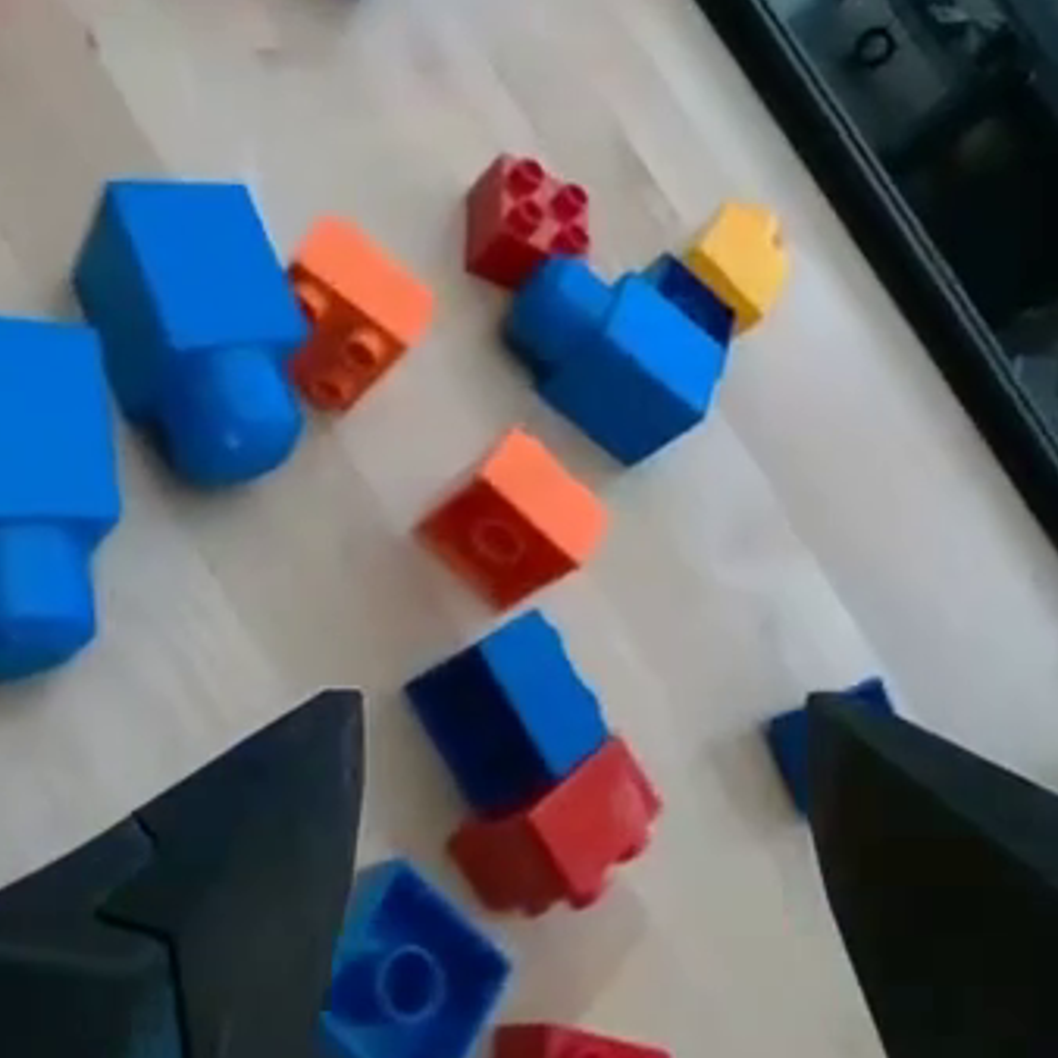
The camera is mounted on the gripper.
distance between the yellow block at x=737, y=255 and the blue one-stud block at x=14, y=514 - 24.0 centimetres
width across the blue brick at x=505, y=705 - 3.5 centimetres
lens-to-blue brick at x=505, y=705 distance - 20.5 centimetres
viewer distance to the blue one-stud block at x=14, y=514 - 16.2 centimetres
